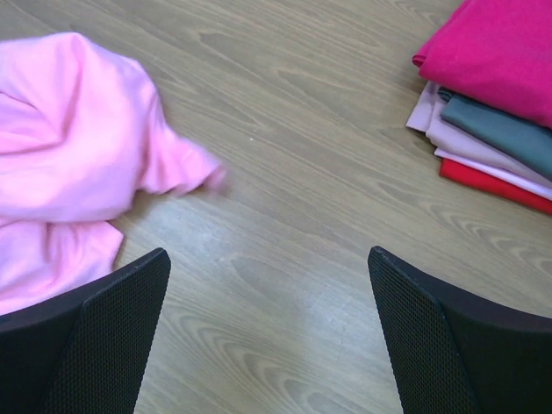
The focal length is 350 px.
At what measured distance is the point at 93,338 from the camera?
0.297 feet

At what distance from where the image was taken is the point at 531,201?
337 millimetres

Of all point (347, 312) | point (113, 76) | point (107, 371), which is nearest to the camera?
point (107, 371)

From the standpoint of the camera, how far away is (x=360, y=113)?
38.2 cm

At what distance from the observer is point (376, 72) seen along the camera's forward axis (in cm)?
40.0

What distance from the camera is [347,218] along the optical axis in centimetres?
34.3

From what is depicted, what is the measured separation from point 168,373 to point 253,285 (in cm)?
10.4

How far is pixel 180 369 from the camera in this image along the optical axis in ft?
0.976

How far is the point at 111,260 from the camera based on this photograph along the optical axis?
1.056 ft

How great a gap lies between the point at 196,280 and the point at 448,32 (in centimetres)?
33.4

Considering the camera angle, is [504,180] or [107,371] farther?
[504,180]

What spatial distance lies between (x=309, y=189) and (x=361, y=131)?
0.297 feet

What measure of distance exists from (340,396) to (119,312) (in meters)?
0.251

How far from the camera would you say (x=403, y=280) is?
4.23 inches

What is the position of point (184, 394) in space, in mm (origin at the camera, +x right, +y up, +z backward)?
(-78, -160, -291)

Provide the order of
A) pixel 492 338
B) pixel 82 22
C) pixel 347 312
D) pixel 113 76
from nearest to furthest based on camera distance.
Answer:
1. pixel 492 338
2. pixel 347 312
3. pixel 113 76
4. pixel 82 22

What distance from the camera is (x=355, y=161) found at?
0.363 metres

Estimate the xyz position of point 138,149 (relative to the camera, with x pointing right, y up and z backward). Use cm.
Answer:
(-13.2, 5.5, -33.0)

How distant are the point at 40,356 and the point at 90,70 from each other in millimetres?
344

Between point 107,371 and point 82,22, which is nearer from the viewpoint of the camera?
point 107,371

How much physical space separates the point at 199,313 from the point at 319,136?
0.217m

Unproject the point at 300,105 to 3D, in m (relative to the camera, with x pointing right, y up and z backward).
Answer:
(0.027, 0.113, -0.384)

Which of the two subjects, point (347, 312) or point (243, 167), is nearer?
point (347, 312)
